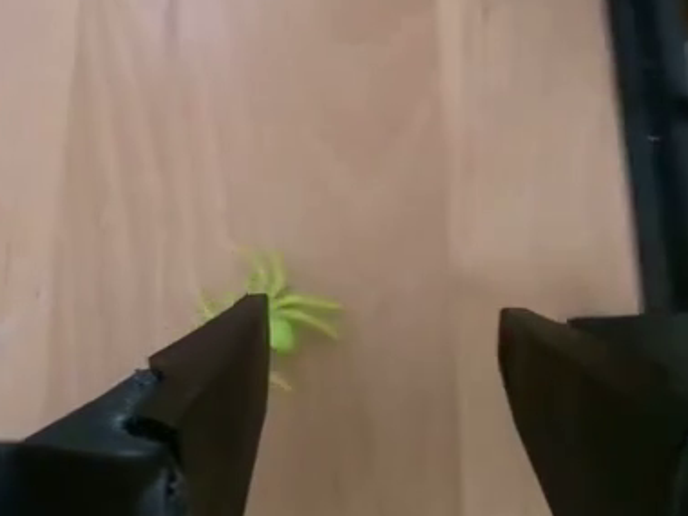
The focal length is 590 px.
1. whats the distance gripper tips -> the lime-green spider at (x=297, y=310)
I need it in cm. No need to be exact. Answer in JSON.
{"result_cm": 2}
